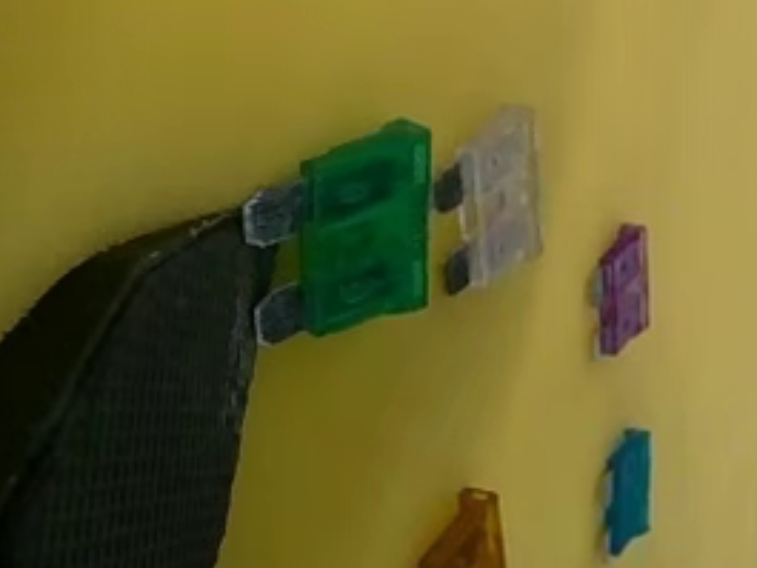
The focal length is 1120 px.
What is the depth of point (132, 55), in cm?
8.4
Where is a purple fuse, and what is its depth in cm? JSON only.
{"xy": [618, 292], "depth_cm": 18.9}
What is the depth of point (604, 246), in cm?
19.2
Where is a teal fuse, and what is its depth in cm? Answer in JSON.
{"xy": [624, 486], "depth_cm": 20.1}
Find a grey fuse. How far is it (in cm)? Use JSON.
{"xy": [492, 192], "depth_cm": 13.7}
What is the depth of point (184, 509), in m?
0.079
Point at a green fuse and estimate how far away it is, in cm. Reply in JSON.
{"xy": [369, 226], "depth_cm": 10.2}
